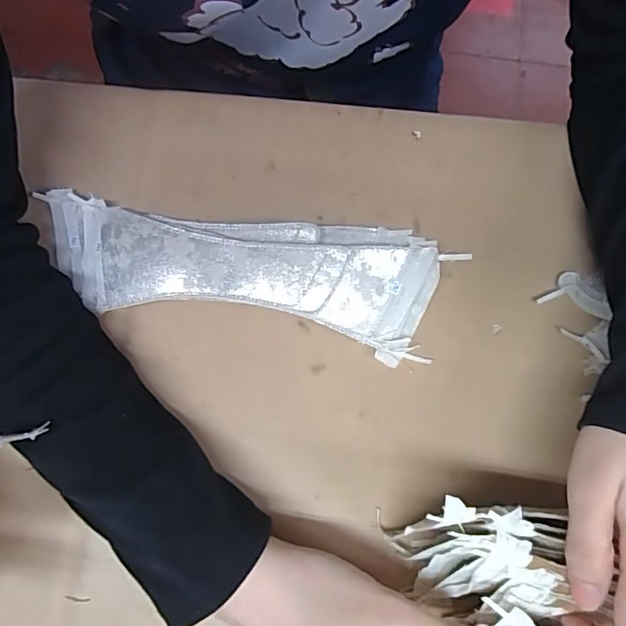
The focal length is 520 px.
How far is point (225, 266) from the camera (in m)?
0.302
